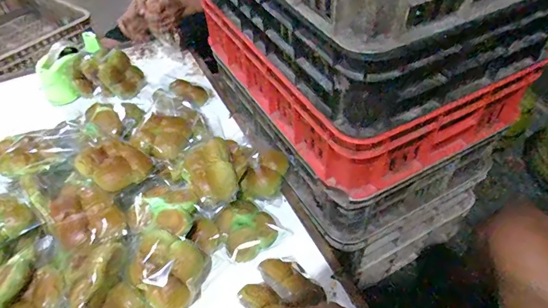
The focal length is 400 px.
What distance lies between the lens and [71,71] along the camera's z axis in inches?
39.74

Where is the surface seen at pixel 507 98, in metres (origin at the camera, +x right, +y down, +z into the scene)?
(0.373, -0.088, 0.647)

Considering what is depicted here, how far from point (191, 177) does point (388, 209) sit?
0.38 metres

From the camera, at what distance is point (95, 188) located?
69.9 cm

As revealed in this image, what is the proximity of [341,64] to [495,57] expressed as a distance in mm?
246

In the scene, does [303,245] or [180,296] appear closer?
[180,296]

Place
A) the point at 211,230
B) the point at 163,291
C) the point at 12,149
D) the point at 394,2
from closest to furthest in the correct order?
1. the point at 394,2
2. the point at 163,291
3. the point at 211,230
4. the point at 12,149

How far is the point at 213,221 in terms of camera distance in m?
0.71

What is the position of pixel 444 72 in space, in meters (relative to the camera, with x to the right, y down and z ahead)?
(0.236, -0.112, 0.560)

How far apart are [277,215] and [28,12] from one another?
124.9cm

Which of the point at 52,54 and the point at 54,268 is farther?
the point at 52,54

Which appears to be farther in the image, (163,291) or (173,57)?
(173,57)

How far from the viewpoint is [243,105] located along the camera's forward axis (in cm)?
95.0

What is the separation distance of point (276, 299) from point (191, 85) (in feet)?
2.07

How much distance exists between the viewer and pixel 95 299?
603 mm

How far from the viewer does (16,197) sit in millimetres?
722

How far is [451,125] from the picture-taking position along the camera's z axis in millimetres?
675

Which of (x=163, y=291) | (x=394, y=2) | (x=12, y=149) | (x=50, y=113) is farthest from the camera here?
(x=50, y=113)

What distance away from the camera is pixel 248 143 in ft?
3.02

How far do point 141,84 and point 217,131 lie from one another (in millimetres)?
256

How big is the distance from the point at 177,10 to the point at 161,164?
1.519 feet

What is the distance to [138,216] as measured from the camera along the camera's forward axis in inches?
26.34

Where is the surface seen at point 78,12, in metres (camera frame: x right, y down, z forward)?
(-0.665, -0.482, 1.376)
